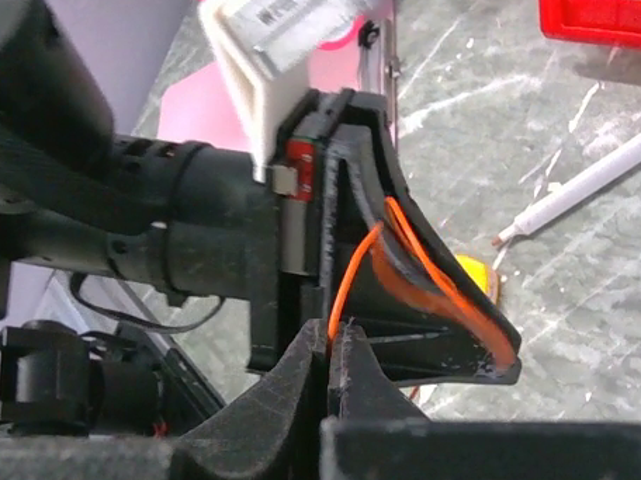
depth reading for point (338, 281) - 20.7 cm
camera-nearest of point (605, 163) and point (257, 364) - Point (257, 364)
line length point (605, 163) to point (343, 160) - 19.5 cm
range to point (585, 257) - 32.1 cm
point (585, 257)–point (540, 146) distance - 7.5 cm
